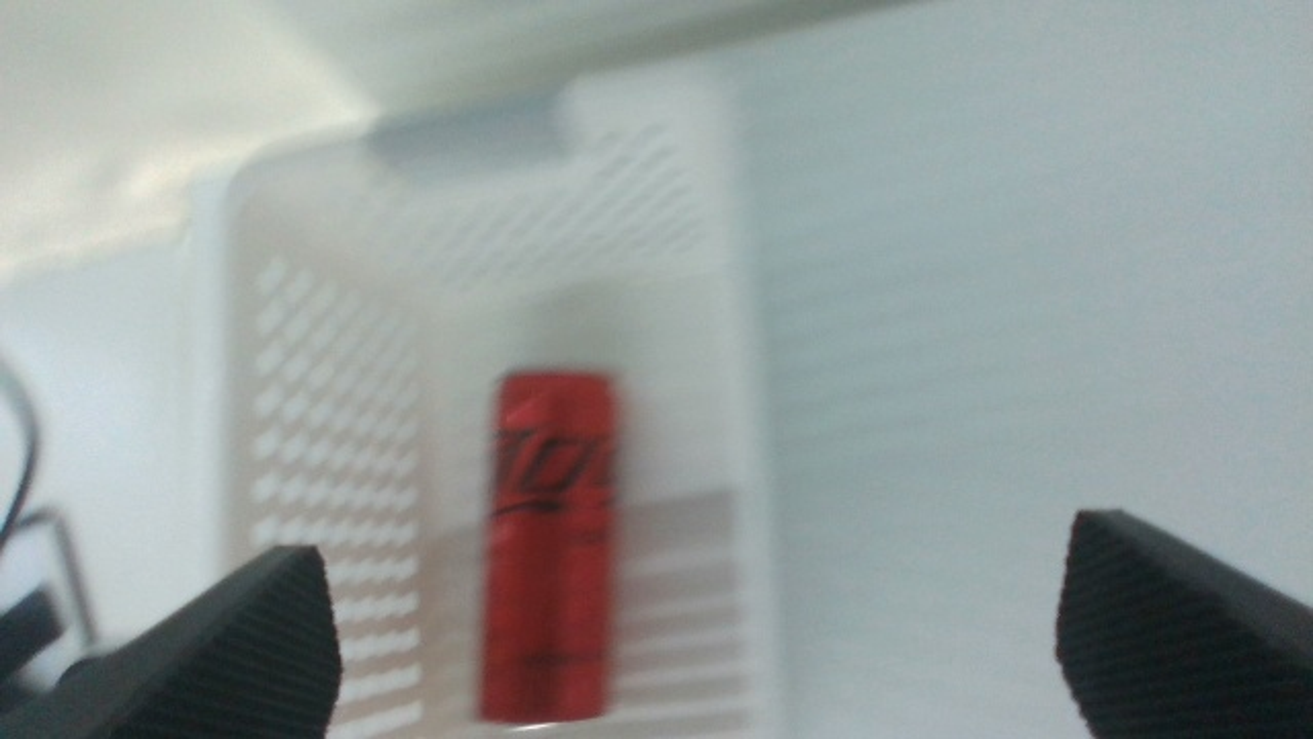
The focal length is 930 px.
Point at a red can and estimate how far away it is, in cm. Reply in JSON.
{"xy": [548, 538], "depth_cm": 36.3}
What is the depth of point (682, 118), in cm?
31.6
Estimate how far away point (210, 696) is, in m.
0.092
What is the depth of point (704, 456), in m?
0.426
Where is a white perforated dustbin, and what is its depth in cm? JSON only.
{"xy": [308, 391], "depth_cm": 35.2}
